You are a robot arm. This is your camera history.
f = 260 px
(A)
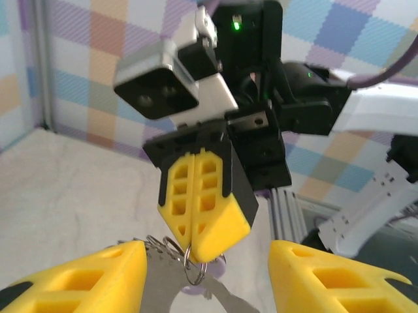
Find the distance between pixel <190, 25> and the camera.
about 15.5 cm
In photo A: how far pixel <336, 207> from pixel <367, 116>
about 65.3 cm
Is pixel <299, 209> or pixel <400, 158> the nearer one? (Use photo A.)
pixel <400, 158>
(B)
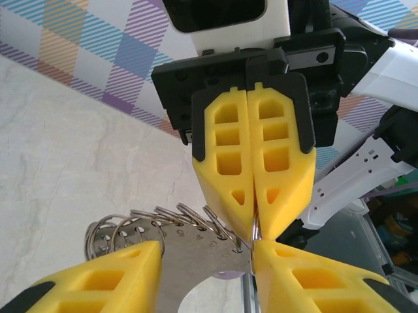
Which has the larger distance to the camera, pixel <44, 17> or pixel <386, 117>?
pixel <44, 17>
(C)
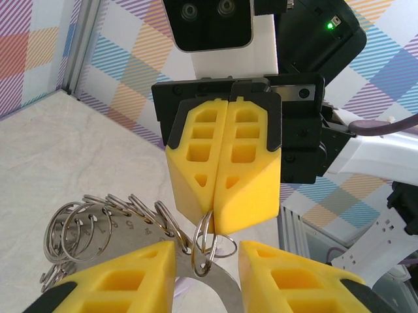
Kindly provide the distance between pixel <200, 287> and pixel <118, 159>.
about 33.7 cm
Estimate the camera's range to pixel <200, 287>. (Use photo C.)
about 48.5 cm
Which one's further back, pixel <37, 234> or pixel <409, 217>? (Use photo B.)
pixel <409, 217>
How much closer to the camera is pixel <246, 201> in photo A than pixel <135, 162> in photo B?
41.0 cm
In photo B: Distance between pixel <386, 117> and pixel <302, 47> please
about 34.0 cm
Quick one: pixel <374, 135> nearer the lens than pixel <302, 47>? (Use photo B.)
no
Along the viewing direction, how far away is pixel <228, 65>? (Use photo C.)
about 15.6 cm
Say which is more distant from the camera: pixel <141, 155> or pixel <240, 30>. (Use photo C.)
pixel <141, 155>
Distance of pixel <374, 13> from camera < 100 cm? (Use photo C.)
yes
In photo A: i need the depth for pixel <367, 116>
about 27.2 cm
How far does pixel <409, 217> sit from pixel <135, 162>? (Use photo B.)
about 275.2 cm
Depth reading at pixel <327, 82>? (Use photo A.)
about 24.7 cm
